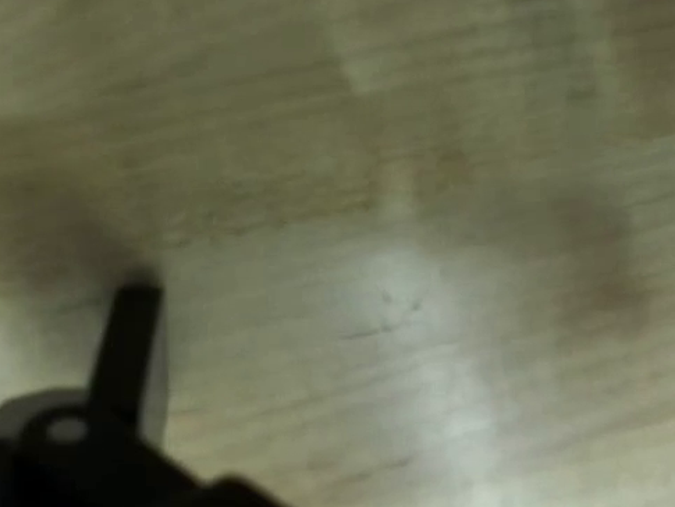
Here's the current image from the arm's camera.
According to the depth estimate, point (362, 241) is 15.8 centimetres from the camera.
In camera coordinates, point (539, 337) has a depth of 17.2 centimetres.
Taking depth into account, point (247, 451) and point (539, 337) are 5.2 centimetres apart.
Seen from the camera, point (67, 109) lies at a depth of 14.0 centimetres.
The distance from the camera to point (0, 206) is 14.3 centimetres.
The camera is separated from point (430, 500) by 18.0 centimetres.
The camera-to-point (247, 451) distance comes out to 16.7 centimetres.
